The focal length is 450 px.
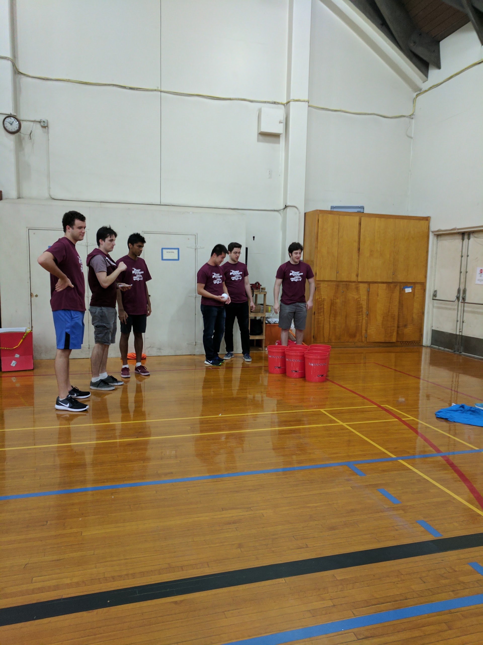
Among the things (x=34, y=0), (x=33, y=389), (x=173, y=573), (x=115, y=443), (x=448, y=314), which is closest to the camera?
(x=173, y=573)

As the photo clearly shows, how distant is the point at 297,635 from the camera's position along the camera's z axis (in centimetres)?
164

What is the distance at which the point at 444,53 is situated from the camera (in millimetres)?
7625

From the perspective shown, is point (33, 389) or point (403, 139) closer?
point (33, 389)

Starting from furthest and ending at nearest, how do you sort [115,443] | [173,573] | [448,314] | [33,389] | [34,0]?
[448,314] > [34,0] > [33,389] > [115,443] > [173,573]

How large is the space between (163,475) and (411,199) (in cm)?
747

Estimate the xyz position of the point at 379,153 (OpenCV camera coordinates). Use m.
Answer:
(2.57, -3.13, 8.30)

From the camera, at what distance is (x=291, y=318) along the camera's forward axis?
237 inches

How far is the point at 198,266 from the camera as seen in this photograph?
6.74m

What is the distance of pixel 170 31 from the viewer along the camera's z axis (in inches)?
274

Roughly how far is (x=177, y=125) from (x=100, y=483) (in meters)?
6.04

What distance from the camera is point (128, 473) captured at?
9.43 feet

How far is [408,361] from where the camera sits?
680 centimetres

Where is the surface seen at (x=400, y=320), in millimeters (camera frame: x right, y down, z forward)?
(2873, -39, 8078)

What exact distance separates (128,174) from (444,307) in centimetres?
576

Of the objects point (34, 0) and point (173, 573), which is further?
point (34, 0)

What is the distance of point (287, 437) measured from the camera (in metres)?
3.55

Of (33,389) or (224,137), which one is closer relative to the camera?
(33,389)

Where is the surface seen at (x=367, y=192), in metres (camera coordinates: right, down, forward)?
(2.33, -2.41, 8.28)

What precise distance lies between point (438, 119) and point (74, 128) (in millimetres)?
6049

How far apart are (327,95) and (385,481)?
7.14m

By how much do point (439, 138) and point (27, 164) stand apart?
6738mm

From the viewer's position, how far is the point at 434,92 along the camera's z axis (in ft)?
25.8
